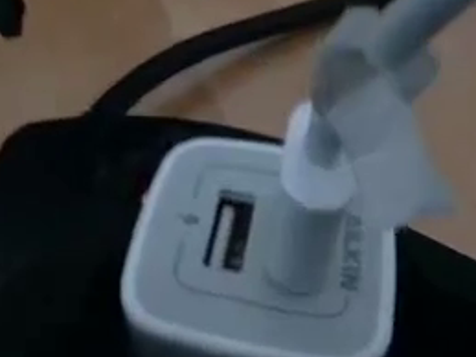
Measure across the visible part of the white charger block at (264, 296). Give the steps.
True span ≈ 3.3 cm
Endpoints: (122, 296), (394, 296)
Span in pixels = 394 - 122 = 272 px
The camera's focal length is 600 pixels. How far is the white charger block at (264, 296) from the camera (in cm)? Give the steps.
Distance = focal length × true span / span in pixels = 600 × 3.3 / 272 = 7.3 cm
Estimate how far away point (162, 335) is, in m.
0.070
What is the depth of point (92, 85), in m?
0.213
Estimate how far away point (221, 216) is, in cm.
7.9
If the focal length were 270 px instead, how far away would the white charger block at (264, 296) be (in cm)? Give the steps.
Distance = focal length × true span / span in pixels = 270 × 3.3 / 272 = 3.3 cm
